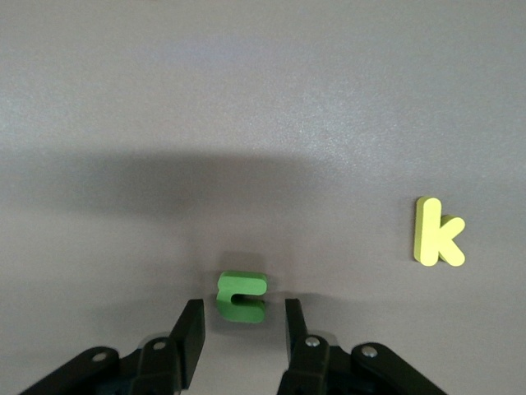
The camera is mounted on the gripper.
Measure the gap from the fingertips to the small green letter near (234,284). I need it in centimetres.
~2.2 centimeters
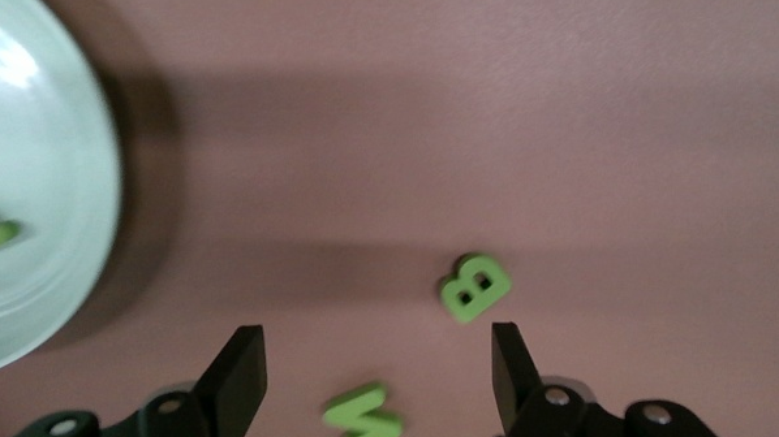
Measure the gap from the fingertips to the small green letter near (480,284). I need it in centimetres.
~9.1 centimeters
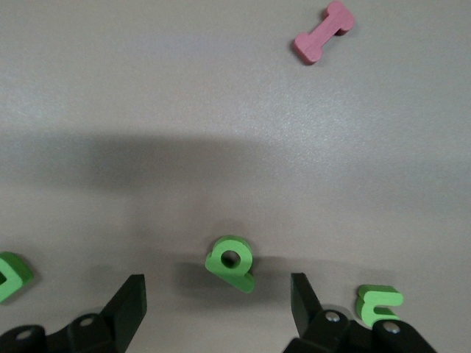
Measure the gap from the fingertips to the small green letter near (234,273). I need it in centimetres.
~1.0 centimeters
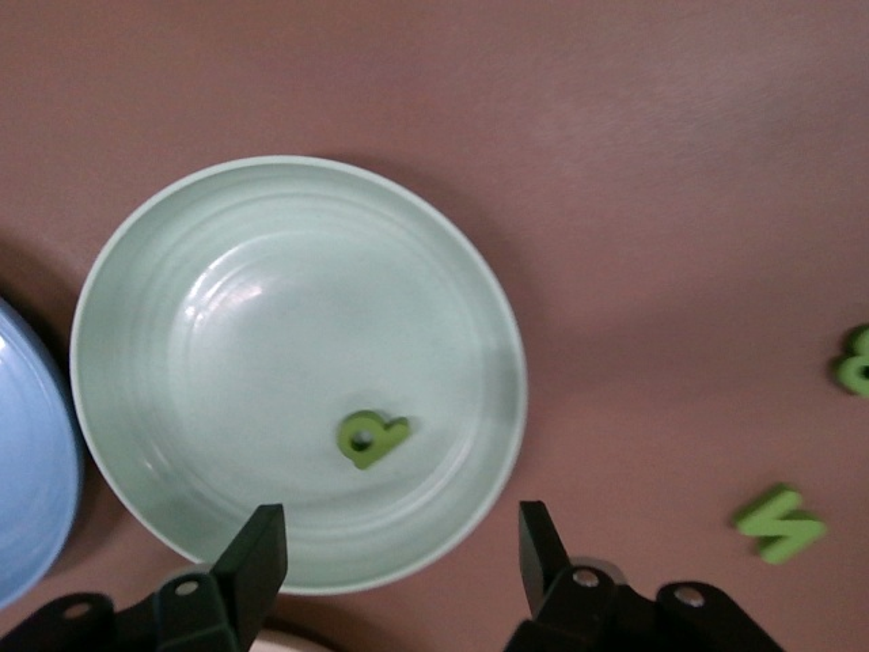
Measure the gap from the fingertips to the plate near (279,298). I need it in centimetres.
~12.4 centimeters
